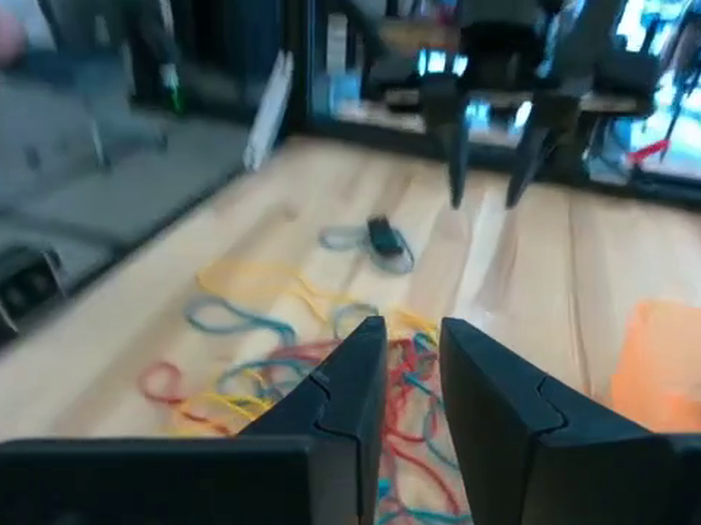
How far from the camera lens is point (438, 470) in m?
0.26

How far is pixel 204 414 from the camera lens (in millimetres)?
289

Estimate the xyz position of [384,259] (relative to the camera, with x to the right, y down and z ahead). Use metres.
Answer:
(0.031, -0.003, 0.435)

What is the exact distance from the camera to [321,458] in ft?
0.11

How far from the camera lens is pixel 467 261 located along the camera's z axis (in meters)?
0.44

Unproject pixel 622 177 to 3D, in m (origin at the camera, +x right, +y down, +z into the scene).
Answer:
(0.336, -0.105, 0.570)

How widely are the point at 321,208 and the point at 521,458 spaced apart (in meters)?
0.46

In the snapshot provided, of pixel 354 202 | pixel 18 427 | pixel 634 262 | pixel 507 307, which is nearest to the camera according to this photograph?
pixel 18 427

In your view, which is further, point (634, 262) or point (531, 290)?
point (634, 262)

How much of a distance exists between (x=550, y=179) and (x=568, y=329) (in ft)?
0.95

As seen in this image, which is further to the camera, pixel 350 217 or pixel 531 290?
pixel 350 217

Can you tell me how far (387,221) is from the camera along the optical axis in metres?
0.46

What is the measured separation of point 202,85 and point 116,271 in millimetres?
462

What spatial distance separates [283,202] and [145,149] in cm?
213.4

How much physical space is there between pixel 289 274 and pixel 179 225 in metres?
0.13

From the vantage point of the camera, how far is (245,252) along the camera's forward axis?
1.432 ft

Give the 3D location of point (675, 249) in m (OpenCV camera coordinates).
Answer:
(0.336, -0.014, 0.473)

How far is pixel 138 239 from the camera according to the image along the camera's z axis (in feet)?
1.46

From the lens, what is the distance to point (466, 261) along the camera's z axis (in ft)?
1.44

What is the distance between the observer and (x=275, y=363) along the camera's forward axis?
0.32 metres

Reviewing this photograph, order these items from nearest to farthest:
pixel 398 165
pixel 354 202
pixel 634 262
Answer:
pixel 634 262 → pixel 354 202 → pixel 398 165

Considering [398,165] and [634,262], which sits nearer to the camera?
[634,262]

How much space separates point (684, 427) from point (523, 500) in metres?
0.30
